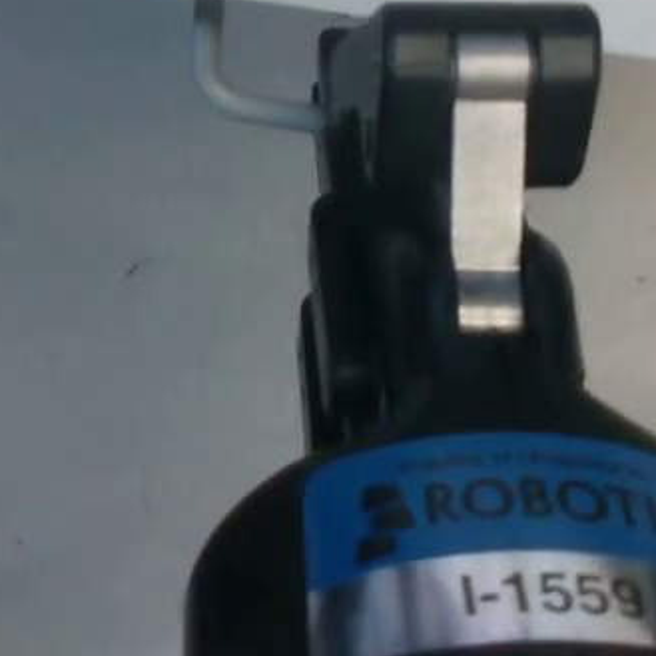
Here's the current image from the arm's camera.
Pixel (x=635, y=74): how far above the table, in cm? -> 0.0
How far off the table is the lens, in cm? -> 52.7
